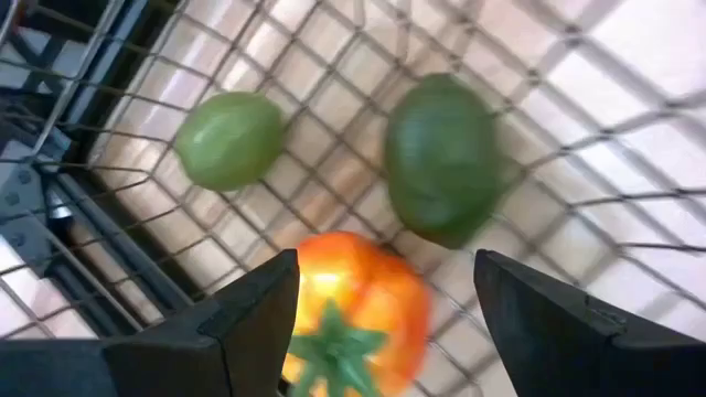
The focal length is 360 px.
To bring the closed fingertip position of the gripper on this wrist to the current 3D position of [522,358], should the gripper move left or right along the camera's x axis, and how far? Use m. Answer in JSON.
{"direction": "right", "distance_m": 0.028}

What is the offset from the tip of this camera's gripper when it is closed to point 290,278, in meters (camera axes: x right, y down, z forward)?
(-0.027, 0.001, -0.016)

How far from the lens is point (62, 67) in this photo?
0.233 meters

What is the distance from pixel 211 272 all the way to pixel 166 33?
0.493ft

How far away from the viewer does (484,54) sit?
0.176 m

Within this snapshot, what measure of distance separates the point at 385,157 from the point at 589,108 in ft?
0.334

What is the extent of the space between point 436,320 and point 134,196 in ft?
0.700

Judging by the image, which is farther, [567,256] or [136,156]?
[136,156]

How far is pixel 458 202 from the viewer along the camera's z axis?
144 mm

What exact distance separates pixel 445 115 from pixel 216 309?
11.1 cm

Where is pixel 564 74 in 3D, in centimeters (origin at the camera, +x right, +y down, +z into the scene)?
(9.9, -6.0, 16.8)

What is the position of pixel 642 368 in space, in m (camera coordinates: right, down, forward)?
(0.041, 0.024, 0.051)

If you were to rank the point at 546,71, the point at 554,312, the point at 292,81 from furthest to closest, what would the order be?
the point at 292,81
the point at 546,71
the point at 554,312

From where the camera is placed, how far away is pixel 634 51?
160 mm

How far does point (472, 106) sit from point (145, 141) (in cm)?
20.8

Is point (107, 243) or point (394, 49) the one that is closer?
point (394, 49)

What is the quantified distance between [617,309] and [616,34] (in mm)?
150

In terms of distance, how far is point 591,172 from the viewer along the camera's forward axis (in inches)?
6.69

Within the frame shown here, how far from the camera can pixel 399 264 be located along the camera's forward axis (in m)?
0.169

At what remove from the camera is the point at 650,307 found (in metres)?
0.170

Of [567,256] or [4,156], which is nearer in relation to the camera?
[567,256]

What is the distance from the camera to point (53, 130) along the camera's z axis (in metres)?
0.225

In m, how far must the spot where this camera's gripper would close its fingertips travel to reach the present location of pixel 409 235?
0.089

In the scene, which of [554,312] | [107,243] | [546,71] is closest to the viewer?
[554,312]

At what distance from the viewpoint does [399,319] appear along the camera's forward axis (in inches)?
5.78

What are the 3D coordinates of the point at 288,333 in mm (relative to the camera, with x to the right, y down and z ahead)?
(-18, 35, 95)

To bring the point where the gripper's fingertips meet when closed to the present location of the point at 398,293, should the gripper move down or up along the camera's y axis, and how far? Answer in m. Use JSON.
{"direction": "down", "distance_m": 0.020}
